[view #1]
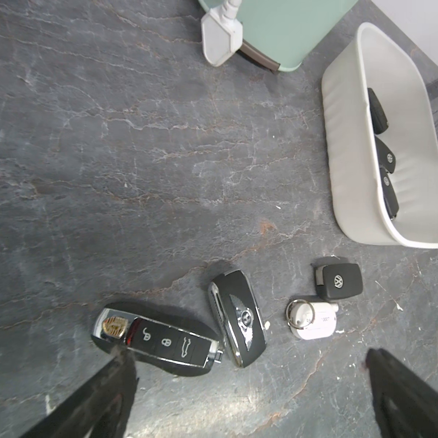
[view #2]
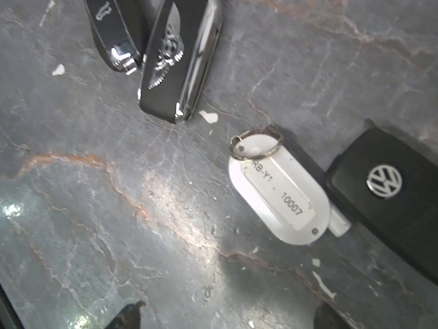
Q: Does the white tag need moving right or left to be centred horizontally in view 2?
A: left
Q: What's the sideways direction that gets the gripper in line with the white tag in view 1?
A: right
